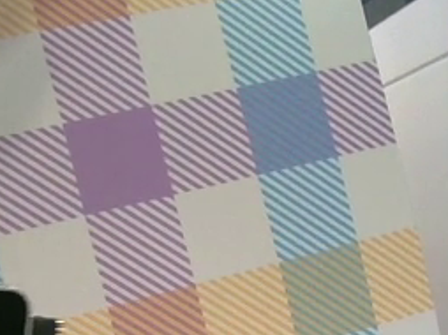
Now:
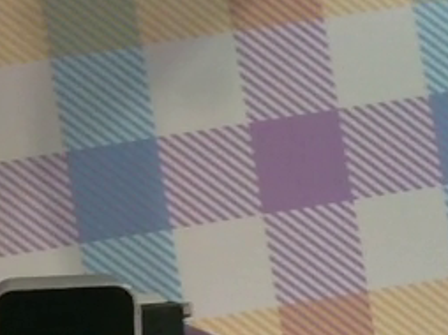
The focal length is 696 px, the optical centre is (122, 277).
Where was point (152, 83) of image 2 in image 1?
out of view
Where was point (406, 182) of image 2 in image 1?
[223, 174]
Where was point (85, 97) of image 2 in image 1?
out of view
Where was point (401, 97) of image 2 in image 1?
[211, 91]
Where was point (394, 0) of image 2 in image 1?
out of view
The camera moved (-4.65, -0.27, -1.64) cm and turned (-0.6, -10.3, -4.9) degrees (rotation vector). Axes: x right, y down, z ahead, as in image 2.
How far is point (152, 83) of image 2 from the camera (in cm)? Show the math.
Match in image 1: out of view, so can't triangulate
Depth by eye ≈ 65.5 cm
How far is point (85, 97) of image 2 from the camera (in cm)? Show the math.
Match in image 1: out of view, so can't triangulate
Depth by eye ≈ 65.2 cm
